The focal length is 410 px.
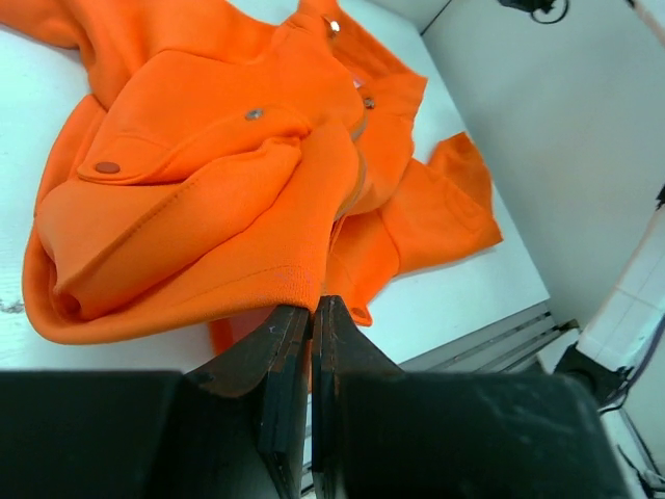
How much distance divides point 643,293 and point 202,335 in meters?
0.470

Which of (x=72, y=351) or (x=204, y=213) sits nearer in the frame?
(x=204, y=213)

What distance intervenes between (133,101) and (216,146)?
0.312 ft

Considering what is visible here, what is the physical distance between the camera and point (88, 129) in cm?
34.5

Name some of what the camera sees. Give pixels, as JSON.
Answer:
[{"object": "jacket", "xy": [209, 177]}]

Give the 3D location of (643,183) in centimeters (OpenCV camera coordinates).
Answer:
(54.3, -12.5, 69.1)

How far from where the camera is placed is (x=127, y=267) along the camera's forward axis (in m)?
0.207

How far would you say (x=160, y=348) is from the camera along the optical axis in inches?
12.95

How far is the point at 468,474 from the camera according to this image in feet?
0.094

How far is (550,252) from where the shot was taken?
81.8 centimetres

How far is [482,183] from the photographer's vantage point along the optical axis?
70.2 cm

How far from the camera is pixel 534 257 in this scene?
841 mm

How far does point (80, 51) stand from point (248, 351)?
0.433 m

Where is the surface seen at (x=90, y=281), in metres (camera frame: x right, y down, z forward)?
(-0.120, 0.013, 0.203)

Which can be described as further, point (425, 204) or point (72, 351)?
point (425, 204)

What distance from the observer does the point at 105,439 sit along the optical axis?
0.101ft

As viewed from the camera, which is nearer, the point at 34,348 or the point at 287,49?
the point at 34,348

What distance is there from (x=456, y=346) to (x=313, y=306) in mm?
476
